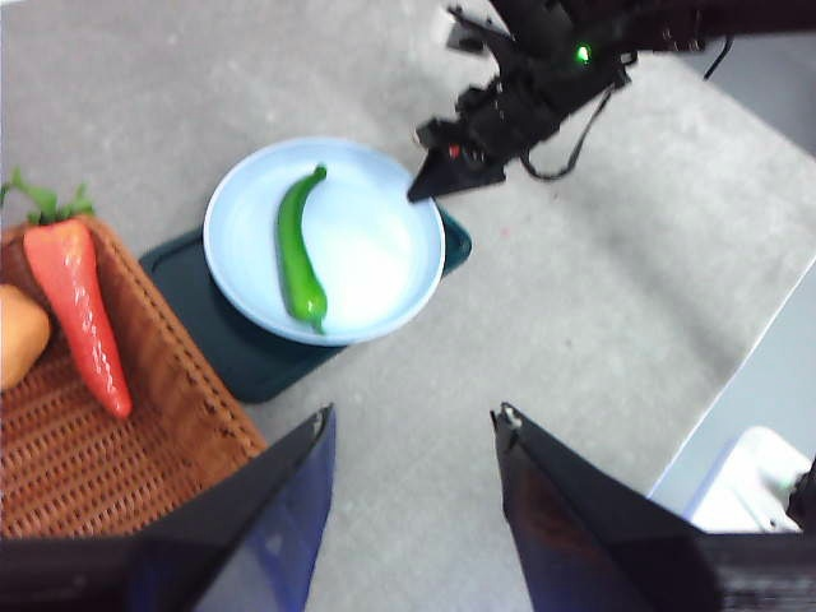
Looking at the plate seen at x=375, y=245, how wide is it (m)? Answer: roughly 0.205 meters
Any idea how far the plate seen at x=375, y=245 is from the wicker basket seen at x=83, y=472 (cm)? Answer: roughly 29.1 centimeters
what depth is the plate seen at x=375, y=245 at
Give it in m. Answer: roughly 0.538 meters
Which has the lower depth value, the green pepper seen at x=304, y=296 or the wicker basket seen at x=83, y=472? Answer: the wicker basket
